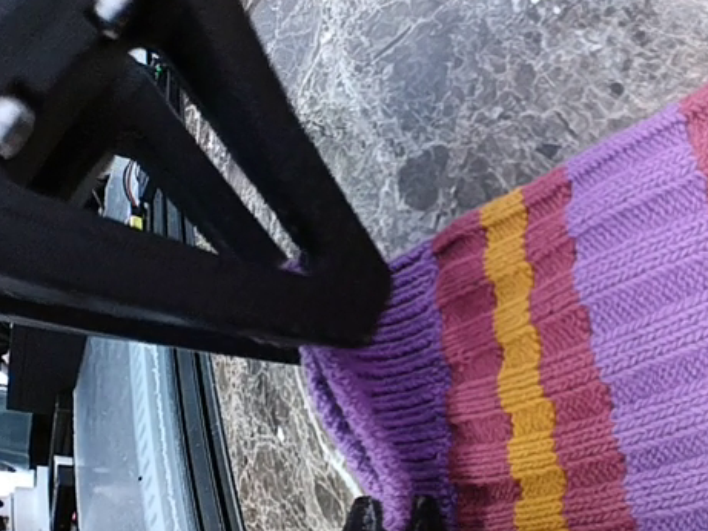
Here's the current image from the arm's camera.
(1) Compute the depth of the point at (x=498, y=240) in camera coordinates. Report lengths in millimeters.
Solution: Around 88 mm.
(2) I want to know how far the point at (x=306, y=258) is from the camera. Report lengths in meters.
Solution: Around 0.085 m.
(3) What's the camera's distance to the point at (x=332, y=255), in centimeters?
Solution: Around 8.3 cm.
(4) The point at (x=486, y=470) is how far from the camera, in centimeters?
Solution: Around 8.0 cm.
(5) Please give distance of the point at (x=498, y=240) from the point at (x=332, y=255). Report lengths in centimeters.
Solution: Around 2.9 cm.
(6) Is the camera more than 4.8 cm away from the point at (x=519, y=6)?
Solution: Yes.
